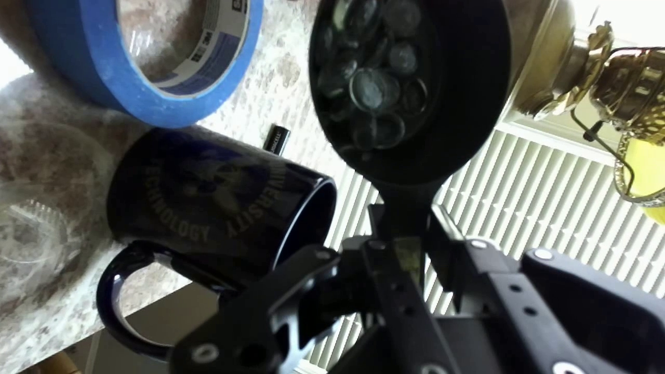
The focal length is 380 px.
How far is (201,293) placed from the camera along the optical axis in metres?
0.81

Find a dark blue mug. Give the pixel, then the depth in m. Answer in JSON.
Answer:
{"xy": [207, 192], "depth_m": 0.177}

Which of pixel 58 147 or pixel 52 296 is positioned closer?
pixel 58 147

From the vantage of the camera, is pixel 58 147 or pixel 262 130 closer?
pixel 58 147

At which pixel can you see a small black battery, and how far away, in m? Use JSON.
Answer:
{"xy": [277, 138], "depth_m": 0.329}

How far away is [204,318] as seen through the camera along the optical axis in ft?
2.67

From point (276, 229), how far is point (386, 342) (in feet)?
0.31

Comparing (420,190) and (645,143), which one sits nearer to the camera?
(420,190)

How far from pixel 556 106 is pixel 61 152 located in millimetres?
334

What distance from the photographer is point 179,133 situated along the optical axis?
198mm

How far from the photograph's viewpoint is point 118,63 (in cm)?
13.9

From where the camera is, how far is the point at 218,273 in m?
0.18

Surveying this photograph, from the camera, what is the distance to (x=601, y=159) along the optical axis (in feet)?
1.91

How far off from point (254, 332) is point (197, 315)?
2.691 feet

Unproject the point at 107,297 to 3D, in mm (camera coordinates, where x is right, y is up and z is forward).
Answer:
(-111, -53, 185)

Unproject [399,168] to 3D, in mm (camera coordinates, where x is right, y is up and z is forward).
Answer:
(25, 8, 149)

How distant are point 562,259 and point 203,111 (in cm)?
16.8

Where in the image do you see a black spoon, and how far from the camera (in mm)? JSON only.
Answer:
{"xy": [460, 98], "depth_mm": 139}

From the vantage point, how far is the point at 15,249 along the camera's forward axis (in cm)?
15.7

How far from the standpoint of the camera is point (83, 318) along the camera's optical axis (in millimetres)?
206
